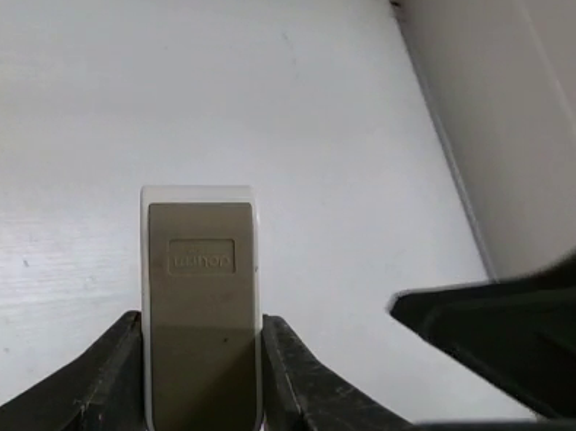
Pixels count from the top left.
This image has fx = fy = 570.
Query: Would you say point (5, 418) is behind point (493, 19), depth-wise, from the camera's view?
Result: no
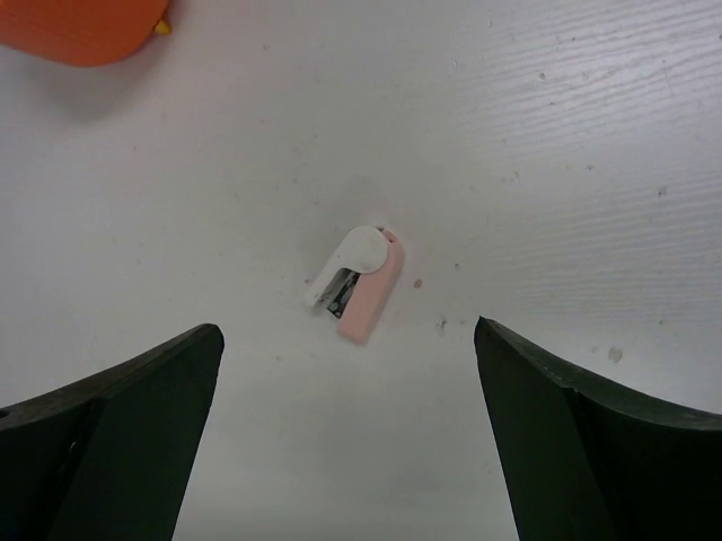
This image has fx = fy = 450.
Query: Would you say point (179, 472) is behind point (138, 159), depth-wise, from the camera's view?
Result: no
